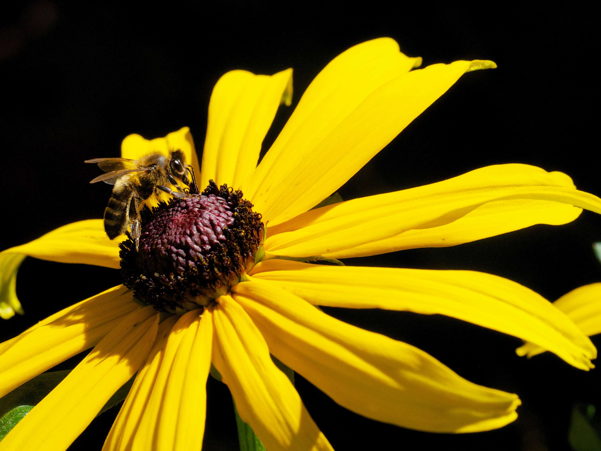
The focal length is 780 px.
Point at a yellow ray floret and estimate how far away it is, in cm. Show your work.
Location: (437, 298)
Edges: (257, 264), (594, 346)
Span in pixels = √((594 - 257)² + (346 - 264)²) = 347 px
Real span ≈ 3.3 cm
Depth = focal length × real span / span in pixels = 780 × 3.3 / 347 = 7.4 cm
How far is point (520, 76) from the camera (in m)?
0.125
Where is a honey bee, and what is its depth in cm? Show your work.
Location: (142, 186)
Edges: (104, 210), (185, 159)
Span in pixels = √((185 - 104)² + (210 - 159)²) = 96 px
Real span ≈ 1.3 cm
Depth = focal length × real span / span in pixels = 780 × 1.3 / 96 = 10.6 cm
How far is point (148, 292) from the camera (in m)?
0.087
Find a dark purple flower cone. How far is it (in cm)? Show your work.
Location: (192, 250)
Edges: (128, 287), (251, 210)
Span in pixels = √((251 - 128)² + (287 - 210)²) = 145 px
Real span ≈ 1.6 cm
Depth = focal length × real span / span in pixels = 780 × 1.6 / 145 = 8.6 cm
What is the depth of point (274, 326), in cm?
7.7
